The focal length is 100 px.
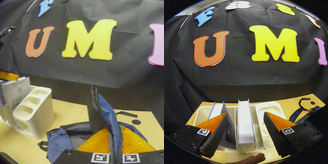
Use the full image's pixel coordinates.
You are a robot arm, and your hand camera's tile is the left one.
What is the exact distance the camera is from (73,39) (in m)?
0.671

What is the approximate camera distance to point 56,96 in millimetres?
814

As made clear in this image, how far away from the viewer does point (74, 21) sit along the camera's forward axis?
2.122 ft

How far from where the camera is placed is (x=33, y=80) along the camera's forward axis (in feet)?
2.820

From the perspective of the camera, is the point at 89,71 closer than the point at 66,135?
No

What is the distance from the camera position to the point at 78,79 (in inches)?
26.94

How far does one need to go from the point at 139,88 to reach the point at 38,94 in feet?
1.847

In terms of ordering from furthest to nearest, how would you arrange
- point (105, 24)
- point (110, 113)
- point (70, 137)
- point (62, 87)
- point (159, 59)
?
point (62, 87) → point (105, 24) → point (159, 59) → point (70, 137) → point (110, 113)

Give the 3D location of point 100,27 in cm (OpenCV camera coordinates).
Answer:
(8.6, -39.5, 57.6)

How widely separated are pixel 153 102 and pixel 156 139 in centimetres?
29.7

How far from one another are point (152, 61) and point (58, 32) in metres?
0.691

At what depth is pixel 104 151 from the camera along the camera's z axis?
2.84 inches

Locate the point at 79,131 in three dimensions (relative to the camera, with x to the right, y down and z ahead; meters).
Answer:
(-0.025, 0.226, 0.386)

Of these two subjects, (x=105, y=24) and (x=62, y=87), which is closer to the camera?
(x=105, y=24)

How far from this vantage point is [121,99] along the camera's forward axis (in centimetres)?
61.0

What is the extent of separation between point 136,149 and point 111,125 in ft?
0.179

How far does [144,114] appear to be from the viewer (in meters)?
0.562
